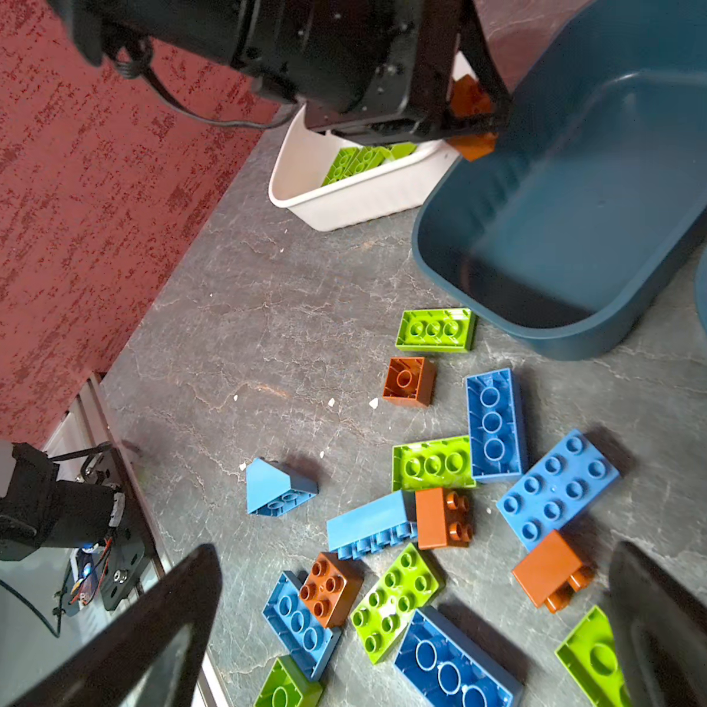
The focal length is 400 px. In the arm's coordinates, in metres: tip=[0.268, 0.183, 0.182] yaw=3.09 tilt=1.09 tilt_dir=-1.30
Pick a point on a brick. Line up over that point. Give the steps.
Brick: at (473, 103)
Spot straight below the gripper: (545, 582)
Gap right in the picture ≈ 0.022 m (measured parallel to the ground, though from here the point appears left of the landing spot)
Gap up in the picture ≈ 0.227 m
Picture right, in the arm's axes = (cos(yaw), sin(yaw)) = (cos(3.09), sin(3.09)) = (-0.999, 0.052)
Picture up, in the arm's axes = (-sin(yaw), cos(yaw)) = (-0.052, -0.999)
Move = gap right × picture right + gap up × picture up = 0.022 × (-0.999, 0.052) + 0.227 × (-0.052, -0.999) = (-0.034, -0.226) m
Goal = tip + move = (0.268, 0.183) + (-0.034, -0.226) = (0.234, -0.043) m
Length of the move = √((-0.034)² + (-0.226)²) = 0.229 m
Already lined up (within 0.02 m)? 0.229 ≥ 0.02, so no
